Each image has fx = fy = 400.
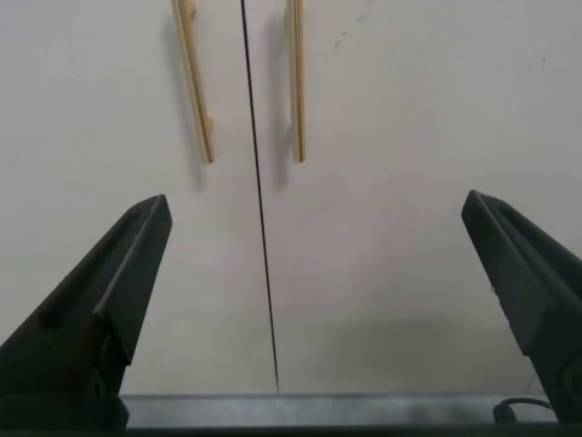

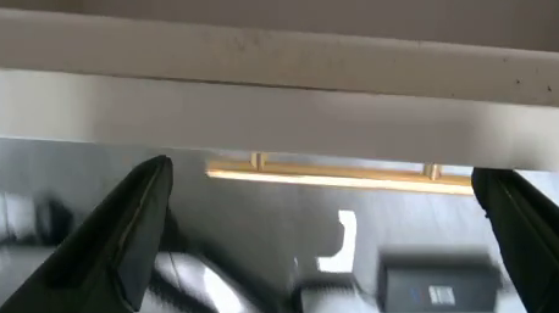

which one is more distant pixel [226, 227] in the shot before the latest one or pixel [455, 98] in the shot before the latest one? pixel [226, 227] in the shot before the latest one
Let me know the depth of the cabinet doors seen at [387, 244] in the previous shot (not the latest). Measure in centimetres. 42.7 cm
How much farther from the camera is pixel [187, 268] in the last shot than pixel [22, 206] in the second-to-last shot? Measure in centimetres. 8.7 cm
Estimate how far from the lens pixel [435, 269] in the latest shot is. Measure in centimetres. 71.4 cm
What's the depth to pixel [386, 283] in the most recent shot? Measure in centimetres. 72.6 cm
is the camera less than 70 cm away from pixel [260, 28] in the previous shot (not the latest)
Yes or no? yes
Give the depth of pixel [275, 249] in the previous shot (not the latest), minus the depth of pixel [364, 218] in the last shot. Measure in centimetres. -24.4 cm
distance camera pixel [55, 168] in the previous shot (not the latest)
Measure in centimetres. 35.4 cm
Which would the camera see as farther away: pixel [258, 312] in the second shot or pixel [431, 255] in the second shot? pixel [431, 255] in the second shot
